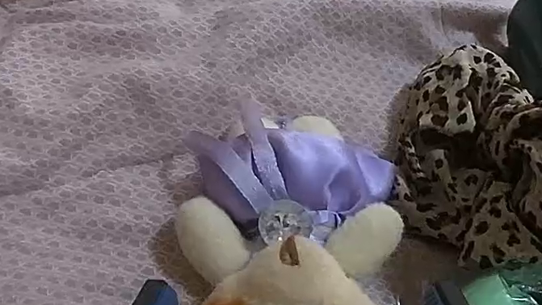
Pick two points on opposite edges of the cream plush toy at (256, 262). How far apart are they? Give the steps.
Physical size ~ 5.6 cm
Endpoints: (190, 261), (380, 264)
Apparent size = sqrt((380 - 190)**2 + (264 - 261)**2) = 190 px
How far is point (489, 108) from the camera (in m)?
0.176
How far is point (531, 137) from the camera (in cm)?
14.6
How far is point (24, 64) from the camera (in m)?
0.162
